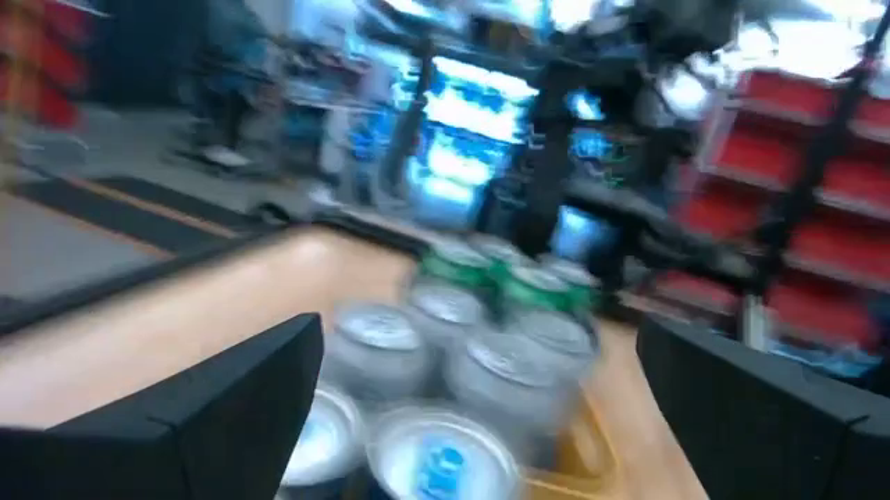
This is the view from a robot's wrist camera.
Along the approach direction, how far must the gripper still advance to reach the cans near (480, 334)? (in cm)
Looks like 16.1cm.
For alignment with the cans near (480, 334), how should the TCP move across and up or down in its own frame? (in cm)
It's 1.0cm right and 9.3cm down in the gripper's frame.
